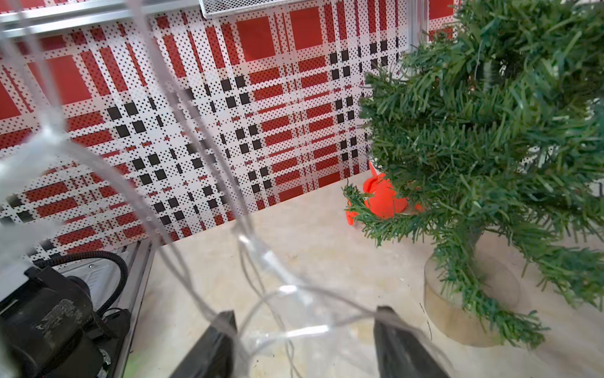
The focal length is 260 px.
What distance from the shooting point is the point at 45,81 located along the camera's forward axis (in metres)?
0.451

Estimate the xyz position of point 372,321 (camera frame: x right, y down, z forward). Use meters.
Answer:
(0.090, 0.158, 0.333)

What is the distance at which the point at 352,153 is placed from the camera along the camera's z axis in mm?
722

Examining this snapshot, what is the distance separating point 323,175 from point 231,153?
0.256 meters

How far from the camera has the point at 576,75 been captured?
0.148 metres

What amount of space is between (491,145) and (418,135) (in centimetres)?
5.3

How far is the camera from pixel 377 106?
229 mm

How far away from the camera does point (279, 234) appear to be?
20.75 inches

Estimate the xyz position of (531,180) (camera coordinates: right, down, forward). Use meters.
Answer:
(0.155, -0.005, 0.174)

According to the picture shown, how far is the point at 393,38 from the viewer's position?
25.17 inches

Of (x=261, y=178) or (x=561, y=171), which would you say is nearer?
(x=561, y=171)

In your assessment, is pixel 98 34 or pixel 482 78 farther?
pixel 98 34

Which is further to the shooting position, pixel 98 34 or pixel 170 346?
pixel 98 34

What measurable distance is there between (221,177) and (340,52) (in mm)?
395

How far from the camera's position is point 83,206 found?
0.543 m

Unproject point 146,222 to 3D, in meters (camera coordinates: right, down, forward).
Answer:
(-0.354, 0.070, 0.587)

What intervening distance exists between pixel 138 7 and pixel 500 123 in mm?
558

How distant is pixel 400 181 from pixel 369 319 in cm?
18.4

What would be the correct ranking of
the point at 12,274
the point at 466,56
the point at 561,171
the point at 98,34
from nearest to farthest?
the point at 561,171 < the point at 466,56 < the point at 12,274 < the point at 98,34

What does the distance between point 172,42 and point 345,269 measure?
1.653 ft

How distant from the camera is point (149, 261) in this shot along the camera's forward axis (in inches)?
20.95

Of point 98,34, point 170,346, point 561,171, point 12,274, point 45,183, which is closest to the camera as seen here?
point 561,171

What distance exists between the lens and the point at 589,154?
150 millimetres
